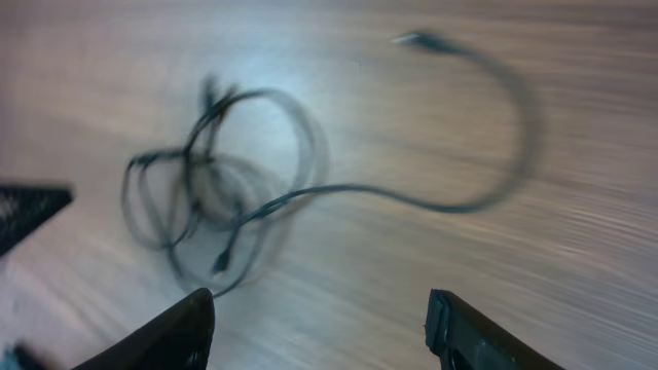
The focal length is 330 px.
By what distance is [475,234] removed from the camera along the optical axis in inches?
9.26

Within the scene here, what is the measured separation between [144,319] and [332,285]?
0.809 ft

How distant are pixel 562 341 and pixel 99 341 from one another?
49.3 centimetres

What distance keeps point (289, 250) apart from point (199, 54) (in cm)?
22.2

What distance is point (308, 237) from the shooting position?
0.291 metres

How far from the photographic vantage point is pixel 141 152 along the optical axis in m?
0.383

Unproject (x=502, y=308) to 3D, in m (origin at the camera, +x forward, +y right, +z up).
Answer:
(0.228, 0.122, -0.086)

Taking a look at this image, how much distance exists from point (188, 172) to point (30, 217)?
133mm

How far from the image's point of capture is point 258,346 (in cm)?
31.4

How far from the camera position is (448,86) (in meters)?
0.243

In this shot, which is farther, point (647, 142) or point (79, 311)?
point (79, 311)

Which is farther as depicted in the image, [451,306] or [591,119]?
[591,119]

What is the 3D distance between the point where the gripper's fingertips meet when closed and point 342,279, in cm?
18.9

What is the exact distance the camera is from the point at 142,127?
382 millimetres

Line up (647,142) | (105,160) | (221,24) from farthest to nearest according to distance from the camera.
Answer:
1. (105,160)
2. (221,24)
3. (647,142)

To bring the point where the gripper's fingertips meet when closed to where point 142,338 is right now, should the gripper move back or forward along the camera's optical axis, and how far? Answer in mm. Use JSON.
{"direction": "back", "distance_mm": 31}

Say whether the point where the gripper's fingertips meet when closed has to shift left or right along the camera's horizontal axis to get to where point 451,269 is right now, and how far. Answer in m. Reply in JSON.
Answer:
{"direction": "right", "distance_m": 0.092}

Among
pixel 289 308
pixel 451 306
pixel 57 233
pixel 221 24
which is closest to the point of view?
pixel 451 306

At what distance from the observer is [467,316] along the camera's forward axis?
2.97 inches

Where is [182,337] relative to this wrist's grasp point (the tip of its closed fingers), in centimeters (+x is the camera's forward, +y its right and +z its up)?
(-2.0, -3.2, 0.0)

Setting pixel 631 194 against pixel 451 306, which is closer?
pixel 451 306

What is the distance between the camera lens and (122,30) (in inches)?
15.67

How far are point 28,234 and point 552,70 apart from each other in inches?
15.55

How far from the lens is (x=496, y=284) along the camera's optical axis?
230mm

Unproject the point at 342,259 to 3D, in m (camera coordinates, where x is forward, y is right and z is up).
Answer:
(0.278, 0.014, -0.063)

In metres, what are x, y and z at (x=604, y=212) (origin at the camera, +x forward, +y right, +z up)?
(0.205, 0.173, -0.017)

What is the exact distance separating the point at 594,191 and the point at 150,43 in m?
0.438
